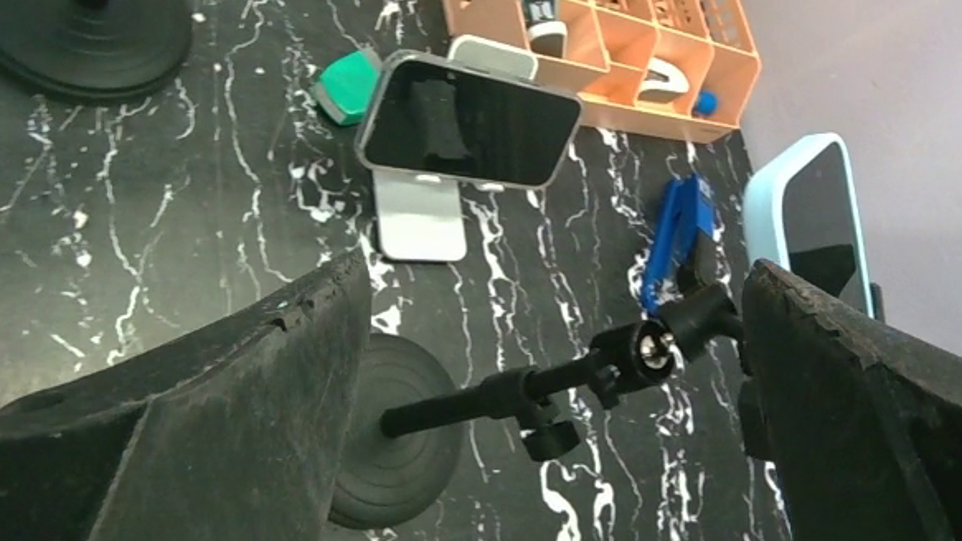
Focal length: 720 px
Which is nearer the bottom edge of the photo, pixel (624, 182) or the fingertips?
the fingertips
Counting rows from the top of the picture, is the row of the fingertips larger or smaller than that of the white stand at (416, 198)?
larger
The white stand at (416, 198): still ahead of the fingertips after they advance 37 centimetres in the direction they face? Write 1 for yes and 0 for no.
0
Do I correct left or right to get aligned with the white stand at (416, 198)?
left
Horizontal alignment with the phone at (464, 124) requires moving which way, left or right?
left
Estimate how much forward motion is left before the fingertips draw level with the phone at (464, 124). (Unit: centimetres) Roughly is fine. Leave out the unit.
23
